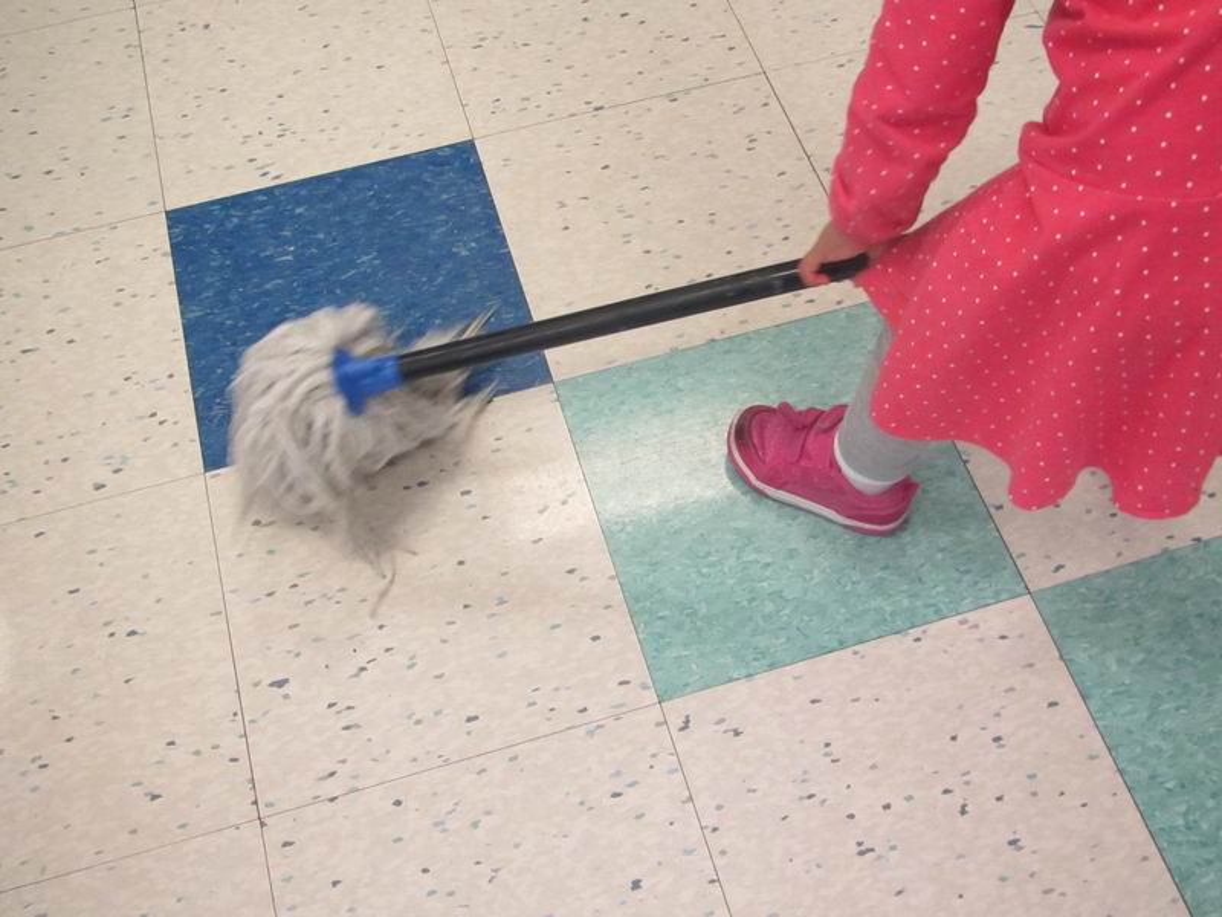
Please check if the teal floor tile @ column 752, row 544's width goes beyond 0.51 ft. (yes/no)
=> Yes
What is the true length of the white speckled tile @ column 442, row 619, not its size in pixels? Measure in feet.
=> About 1.0 ft
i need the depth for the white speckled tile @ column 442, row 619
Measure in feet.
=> About 4.5 ft
